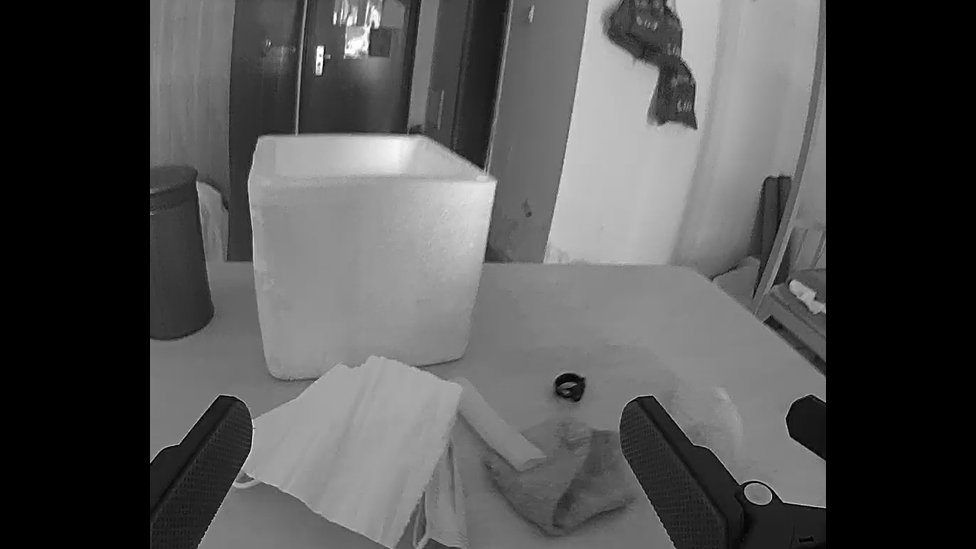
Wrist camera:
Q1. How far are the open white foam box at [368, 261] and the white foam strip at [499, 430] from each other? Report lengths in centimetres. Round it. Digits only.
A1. 15

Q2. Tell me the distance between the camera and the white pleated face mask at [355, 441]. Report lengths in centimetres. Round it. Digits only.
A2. 22

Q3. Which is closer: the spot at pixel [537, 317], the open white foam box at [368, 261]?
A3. open white foam box at [368, 261]

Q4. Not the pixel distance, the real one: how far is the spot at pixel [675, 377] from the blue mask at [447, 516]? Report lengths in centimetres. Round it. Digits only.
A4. 28

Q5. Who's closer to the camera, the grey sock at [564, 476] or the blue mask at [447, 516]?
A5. blue mask

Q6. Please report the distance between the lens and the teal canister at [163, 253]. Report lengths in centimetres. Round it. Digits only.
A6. 29

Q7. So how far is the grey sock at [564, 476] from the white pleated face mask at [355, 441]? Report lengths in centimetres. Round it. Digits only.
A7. 13

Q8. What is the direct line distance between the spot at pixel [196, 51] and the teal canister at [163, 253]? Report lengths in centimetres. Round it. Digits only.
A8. 133

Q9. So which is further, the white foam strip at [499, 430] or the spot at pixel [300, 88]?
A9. spot at pixel [300, 88]

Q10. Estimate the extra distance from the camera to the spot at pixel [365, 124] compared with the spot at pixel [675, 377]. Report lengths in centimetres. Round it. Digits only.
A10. 332

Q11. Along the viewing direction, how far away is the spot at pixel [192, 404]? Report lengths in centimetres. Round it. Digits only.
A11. 26

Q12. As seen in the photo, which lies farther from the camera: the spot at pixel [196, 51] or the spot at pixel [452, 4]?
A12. spot at pixel [452, 4]

